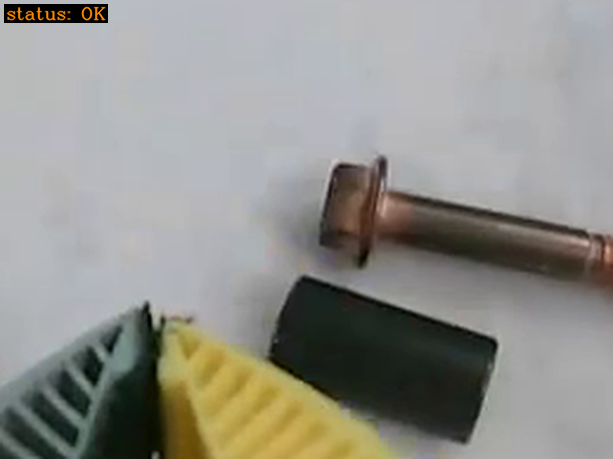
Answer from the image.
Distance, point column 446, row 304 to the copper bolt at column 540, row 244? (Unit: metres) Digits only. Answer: 0.019
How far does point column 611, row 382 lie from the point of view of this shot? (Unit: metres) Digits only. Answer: 0.181
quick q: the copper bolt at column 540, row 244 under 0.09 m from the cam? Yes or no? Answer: no
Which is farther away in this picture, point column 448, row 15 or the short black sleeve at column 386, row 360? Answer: point column 448, row 15
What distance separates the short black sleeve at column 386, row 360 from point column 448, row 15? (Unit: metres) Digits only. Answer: 0.077
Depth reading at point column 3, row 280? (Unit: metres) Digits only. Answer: 0.196
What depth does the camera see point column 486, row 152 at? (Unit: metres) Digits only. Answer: 0.200
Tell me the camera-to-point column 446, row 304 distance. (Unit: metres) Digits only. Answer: 0.188
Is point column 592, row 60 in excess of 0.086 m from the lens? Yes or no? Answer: yes
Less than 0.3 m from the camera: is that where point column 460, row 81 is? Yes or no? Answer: yes
